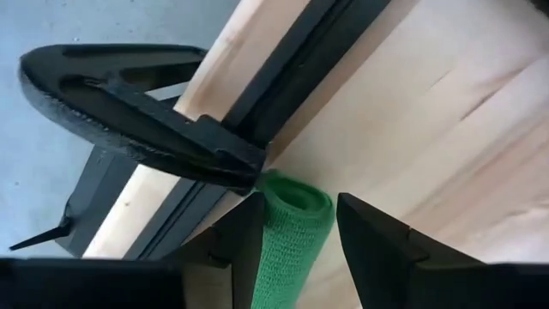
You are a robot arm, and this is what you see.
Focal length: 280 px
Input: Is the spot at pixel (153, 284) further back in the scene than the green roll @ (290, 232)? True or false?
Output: false
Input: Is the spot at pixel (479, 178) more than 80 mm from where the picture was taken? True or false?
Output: true
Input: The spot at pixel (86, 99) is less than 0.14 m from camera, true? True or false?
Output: true
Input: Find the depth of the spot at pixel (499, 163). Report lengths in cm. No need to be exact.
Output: Around 11 cm.
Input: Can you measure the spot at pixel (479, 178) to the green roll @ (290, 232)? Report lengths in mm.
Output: approx 81 mm
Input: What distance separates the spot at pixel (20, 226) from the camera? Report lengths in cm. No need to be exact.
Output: The camera is 143 cm from the spot at pixel (20, 226).
